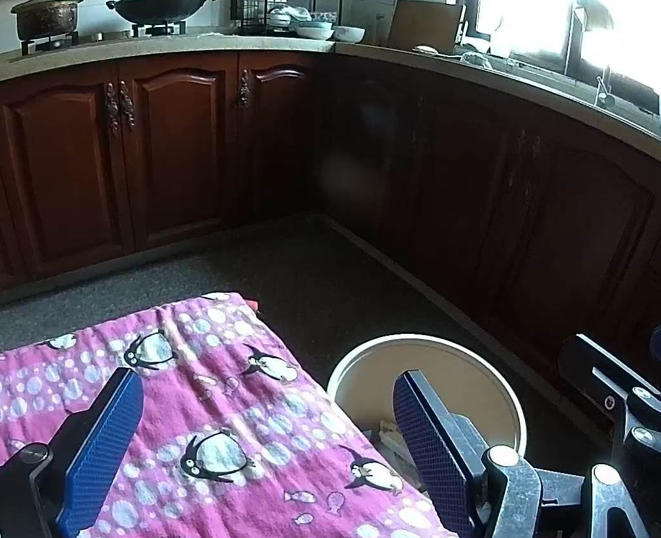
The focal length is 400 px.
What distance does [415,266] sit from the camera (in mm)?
1389

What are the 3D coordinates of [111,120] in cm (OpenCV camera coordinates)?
(-63.5, -45.4, 99.0)

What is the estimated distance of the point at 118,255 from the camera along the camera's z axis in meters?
1.228

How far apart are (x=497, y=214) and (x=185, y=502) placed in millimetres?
1064

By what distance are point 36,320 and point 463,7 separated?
6.824 feet

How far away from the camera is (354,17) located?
1826 mm

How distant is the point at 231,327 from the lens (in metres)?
0.401

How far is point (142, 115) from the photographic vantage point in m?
1.045

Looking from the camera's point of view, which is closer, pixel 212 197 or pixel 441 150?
pixel 441 150

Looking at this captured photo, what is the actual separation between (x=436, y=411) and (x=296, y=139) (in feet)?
4.822

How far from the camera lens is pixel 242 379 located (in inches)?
13.68

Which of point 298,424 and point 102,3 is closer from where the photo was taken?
point 298,424

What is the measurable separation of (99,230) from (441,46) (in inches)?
61.83

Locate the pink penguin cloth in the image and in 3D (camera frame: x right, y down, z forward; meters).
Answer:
(208,474), at (-0.089, 0.158, 0.263)

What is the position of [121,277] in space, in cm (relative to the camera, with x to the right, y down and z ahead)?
(-73.1, 2.8, 125.5)

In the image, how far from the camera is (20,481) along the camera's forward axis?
5.5cm

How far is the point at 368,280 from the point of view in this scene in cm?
145.2

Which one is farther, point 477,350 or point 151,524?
point 477,350
